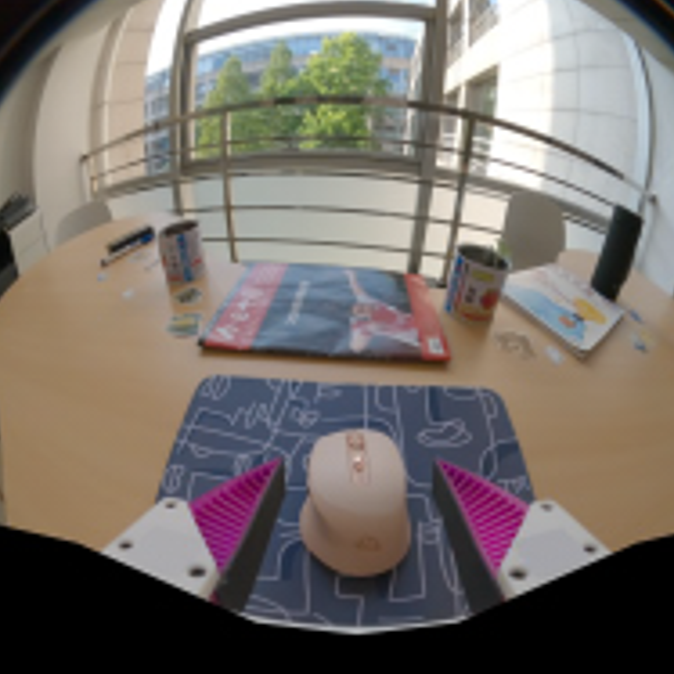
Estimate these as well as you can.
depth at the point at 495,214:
153 centimetres
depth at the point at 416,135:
139 centimetres
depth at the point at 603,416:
26 centimetres
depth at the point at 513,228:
111 centimetres
